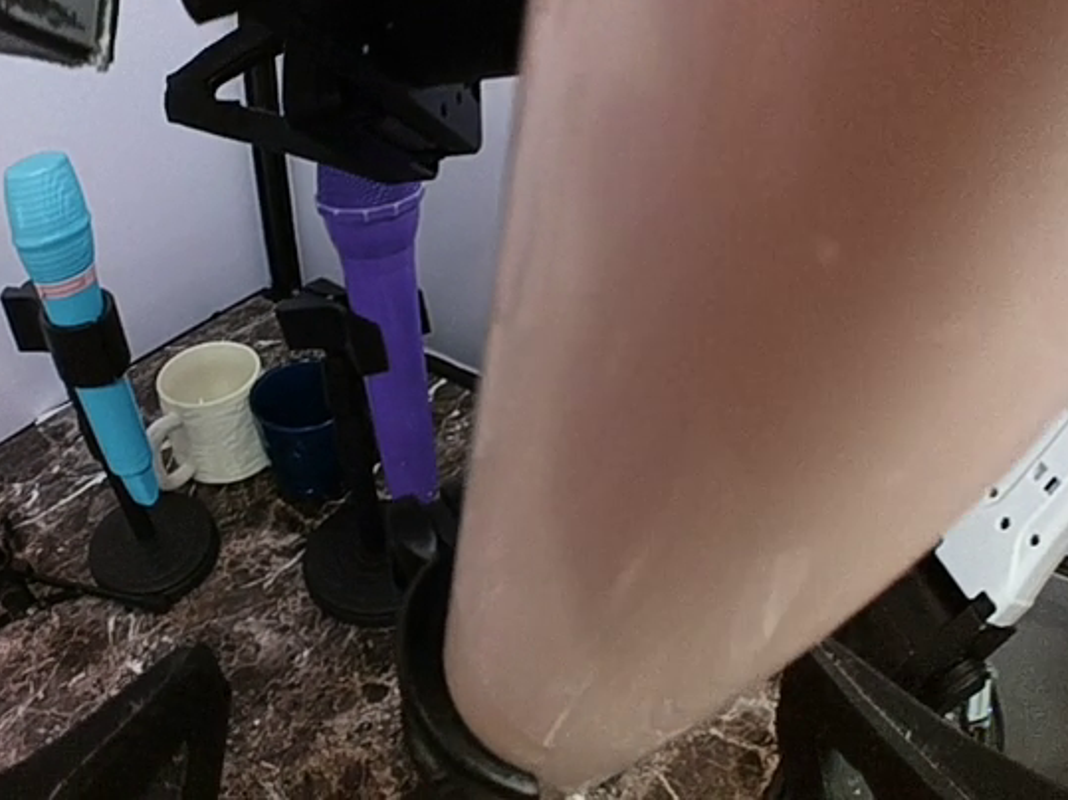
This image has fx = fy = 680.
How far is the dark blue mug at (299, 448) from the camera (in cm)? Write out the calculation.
Physical span ≈ 10.9 cm
Edge pixels: (282, 367), (310, 499)
Apparent span = √((310 − 282)² + (499 − 367)²) = 135 px
Depth = focal length × physical span ÷ apparent span = 680 × 10.9 ÷ 135 = 54.9 cm
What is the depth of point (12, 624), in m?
0.394
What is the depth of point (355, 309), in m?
0.320
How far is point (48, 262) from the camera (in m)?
0.293
